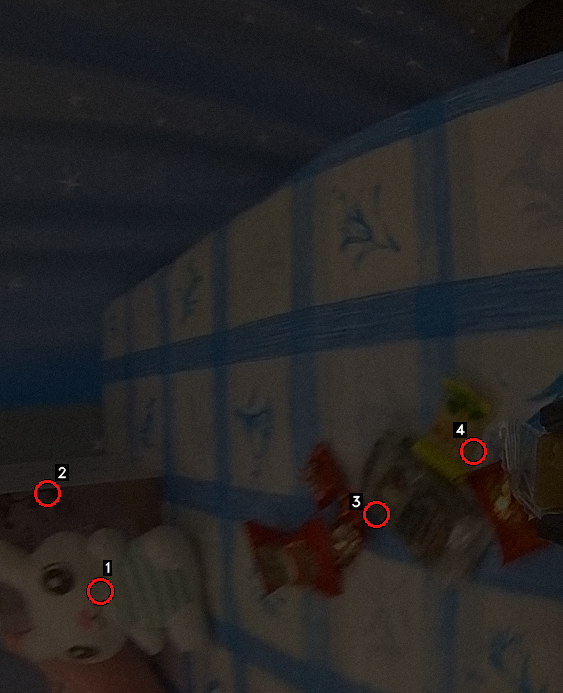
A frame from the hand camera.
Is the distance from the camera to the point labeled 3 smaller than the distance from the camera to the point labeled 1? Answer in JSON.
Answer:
{"value": true}
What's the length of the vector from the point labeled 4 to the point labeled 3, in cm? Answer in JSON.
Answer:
{"value_cm": 6.5}
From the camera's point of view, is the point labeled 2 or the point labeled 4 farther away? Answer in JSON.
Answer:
{"value": "point labeled 2"}
